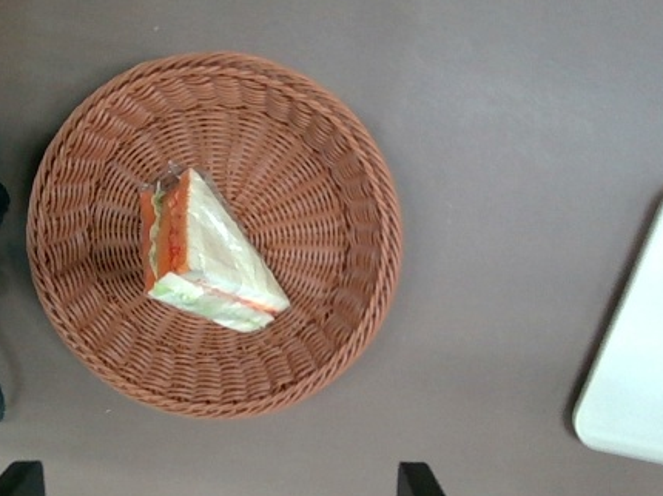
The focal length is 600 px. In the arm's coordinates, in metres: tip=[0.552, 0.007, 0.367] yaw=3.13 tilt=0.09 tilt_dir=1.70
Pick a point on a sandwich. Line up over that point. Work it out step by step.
Sandwich: at (210, 259)
Spot straight below the gripper: (247, 246)
Offset right in the image: about -0.025 m
Offset up in the image: about 0.001 m
Image right, in the arm's axes = (cos(yaw), sin(yaw)) = (cos(3.13), sin(3.13)) = (-1.000, 0.012)
Image up, in the arm's axes = (-sin(yaw), cos(yaw)) = (-0.012, -1.000)
Move = offset right * image right + offset up * image up = -0.025 * (-1.000, 0.012) + 0.001 * (-0.012, -1.000) = (0.025, -0.001) m
New position = tip + move = (0.552, 0.007) + (0.025, -0.001) = (0.577, 0.006) m
Length of the move = sqrt(0.025^2 + (-0.001)^2) = 0.025 m
Lined up already (within 0.02 m)? 0.025 >= 0.02, so no
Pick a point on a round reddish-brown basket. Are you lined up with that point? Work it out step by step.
Round reddish-brown basket: at (330, 179)
Spot straight below the gripper: (247, 246)
Offset right in the image: about 0.068 m
Offset up in the image: about 0.047 m
Image right, in the arm's axes = (cos(yaw), sin(yaw)) = (cos(3.13), sin(3.13)) = (-1.000, 0.012)
Image up, in the arm's axes = (-sin(yaw), cos(yaw)) = (-0.012, -1.000)
Move = offset right * image right + offset up * image up = 0.068 * (-1.000, 0.012) + 0.047 * (-0.012, -1.000) = (-0.069, -0.046) m
New position = tip + move = (0.552, 0.007) + (-0.069, -0.046) = (0.483, -0.039) m
Length of the move = sqrt((-0.069)^2 + (-0.046)^2) = 0.083 m
Lined up (within 0.02 m)? 0.083 >= 0.02, so no
